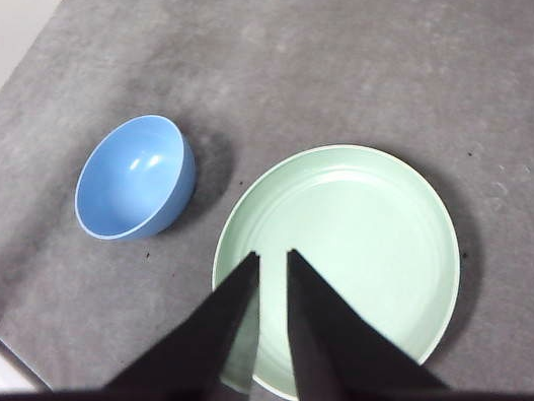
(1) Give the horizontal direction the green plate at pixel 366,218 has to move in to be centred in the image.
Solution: Left.
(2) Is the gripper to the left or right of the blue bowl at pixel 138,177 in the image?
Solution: Right.
